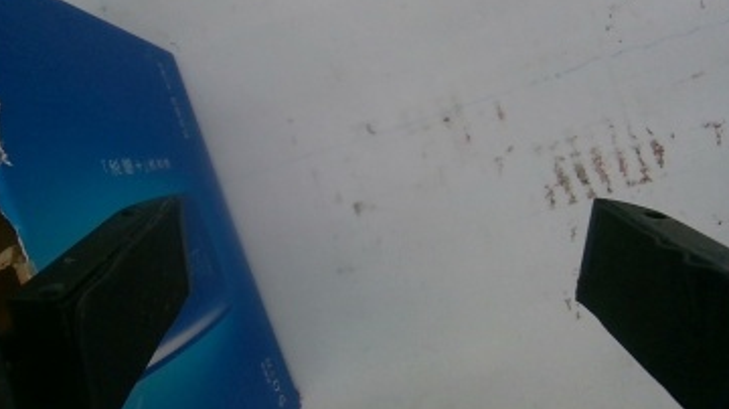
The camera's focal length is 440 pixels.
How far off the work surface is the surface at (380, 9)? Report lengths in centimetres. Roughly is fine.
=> It's 0 centimeters up.
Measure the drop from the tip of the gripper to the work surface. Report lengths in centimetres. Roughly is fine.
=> I'd estimate 16 centimeters.
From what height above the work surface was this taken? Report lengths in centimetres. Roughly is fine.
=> The camera is at 28 centimeters.
